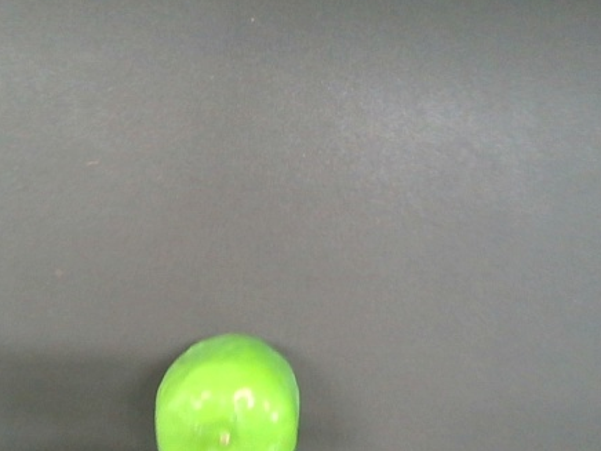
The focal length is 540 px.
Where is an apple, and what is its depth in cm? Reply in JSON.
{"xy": [226, 415], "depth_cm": 23.0}
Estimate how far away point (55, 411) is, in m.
0.303
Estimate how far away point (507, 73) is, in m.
0.285
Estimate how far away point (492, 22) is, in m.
0.283
